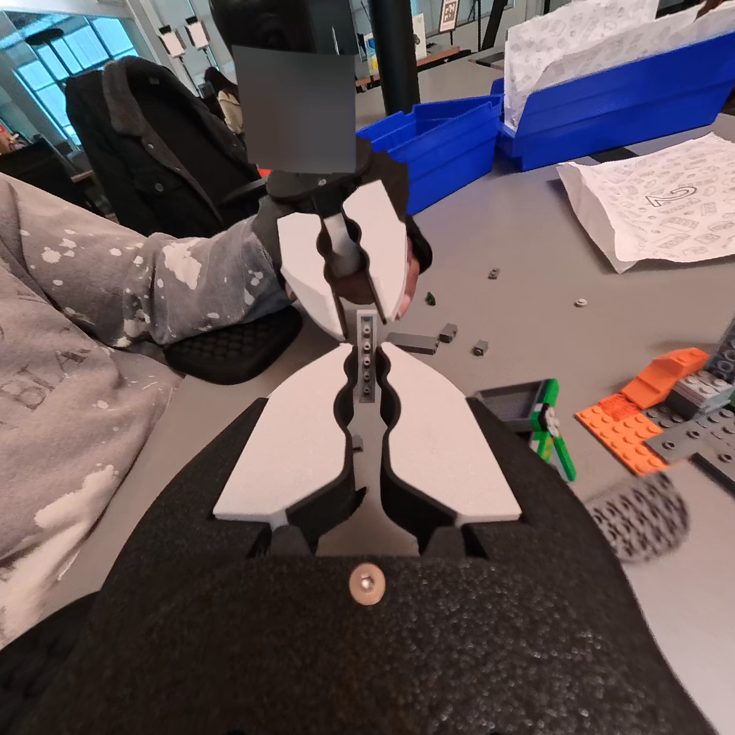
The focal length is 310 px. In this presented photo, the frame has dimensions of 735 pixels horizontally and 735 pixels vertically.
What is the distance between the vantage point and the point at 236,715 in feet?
0.123

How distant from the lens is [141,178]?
80.1 cm

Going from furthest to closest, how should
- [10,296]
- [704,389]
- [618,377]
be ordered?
1. [10,296]
2. [618,377]
3. [704,389]

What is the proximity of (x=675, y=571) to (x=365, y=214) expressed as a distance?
9.22 inches

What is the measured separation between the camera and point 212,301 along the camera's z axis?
0.344m

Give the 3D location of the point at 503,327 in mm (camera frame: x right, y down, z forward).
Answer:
(124, -36, 282)

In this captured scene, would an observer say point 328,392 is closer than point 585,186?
Yes

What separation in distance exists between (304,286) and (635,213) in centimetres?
39.7

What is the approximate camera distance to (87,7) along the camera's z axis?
4334 mm

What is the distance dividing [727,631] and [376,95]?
65.26 inches

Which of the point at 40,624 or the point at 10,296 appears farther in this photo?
the point at 10,296

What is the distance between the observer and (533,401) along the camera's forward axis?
18.8 cm

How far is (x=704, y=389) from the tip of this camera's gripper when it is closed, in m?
0.191

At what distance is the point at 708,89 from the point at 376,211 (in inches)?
23.73

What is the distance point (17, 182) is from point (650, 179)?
713mm

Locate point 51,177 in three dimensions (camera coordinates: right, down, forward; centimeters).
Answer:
(-133.3, -80.1, 130.3)

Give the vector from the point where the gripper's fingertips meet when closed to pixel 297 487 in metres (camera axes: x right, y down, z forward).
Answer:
(-0.016, 0.035, -0.075)

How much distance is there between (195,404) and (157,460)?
0.062m

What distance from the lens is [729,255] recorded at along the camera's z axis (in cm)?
27.2

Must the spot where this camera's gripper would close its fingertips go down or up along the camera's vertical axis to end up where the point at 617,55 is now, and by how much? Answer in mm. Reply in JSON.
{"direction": "up", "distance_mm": 390}

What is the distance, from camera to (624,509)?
6.51 inches

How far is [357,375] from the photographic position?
0.130 meters

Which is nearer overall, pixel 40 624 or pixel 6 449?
pixel 40 624

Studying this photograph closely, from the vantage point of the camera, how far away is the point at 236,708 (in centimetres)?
3.8

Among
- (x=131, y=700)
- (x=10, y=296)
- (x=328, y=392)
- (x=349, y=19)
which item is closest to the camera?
(x=131, y=700)

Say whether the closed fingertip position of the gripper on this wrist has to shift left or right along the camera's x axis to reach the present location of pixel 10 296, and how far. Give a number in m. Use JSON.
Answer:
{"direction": "left", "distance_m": 0.309}

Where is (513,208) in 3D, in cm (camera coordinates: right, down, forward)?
(20.6, -22.4, 43.4)
